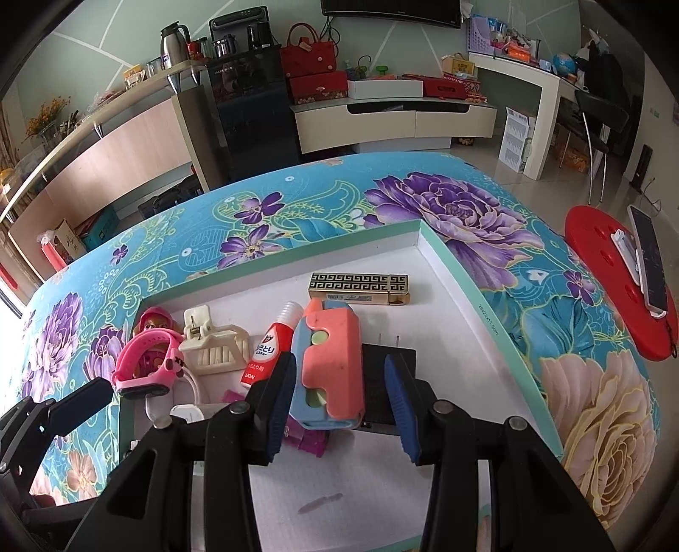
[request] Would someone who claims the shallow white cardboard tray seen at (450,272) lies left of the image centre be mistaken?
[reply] Yes.
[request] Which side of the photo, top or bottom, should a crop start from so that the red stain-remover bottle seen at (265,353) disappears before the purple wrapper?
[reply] Top.
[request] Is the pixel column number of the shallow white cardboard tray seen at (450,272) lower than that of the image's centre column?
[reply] No.
